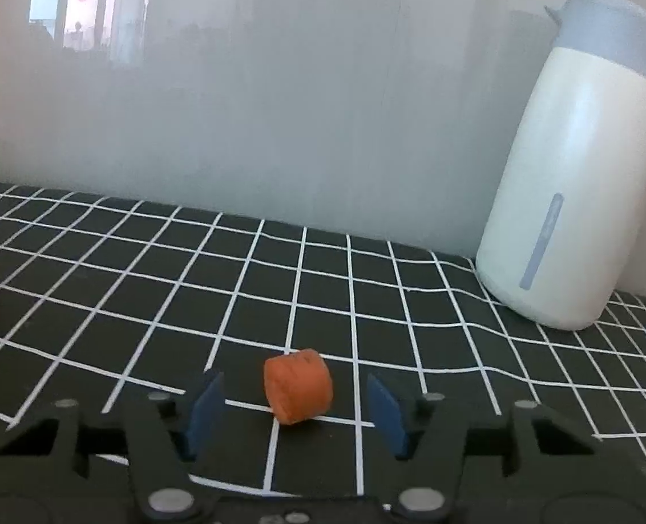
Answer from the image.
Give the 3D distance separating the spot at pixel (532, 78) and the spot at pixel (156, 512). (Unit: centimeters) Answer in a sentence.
It's about 42.2 centimetres.
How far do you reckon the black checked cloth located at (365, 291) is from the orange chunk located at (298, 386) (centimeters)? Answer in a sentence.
I get 14.1 centimetres.
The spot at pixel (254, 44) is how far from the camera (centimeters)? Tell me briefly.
Somewhere near 34.3 centimetres.
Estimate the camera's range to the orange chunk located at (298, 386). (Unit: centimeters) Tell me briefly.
About 17.2 centimetres from the camera.
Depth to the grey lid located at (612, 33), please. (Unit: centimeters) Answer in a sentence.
I'd estimate 21.8 centimetres.
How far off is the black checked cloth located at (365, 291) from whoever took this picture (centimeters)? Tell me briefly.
30.4 centimetres.
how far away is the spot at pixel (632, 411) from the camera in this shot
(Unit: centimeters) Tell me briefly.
About 22.4 centimetres.
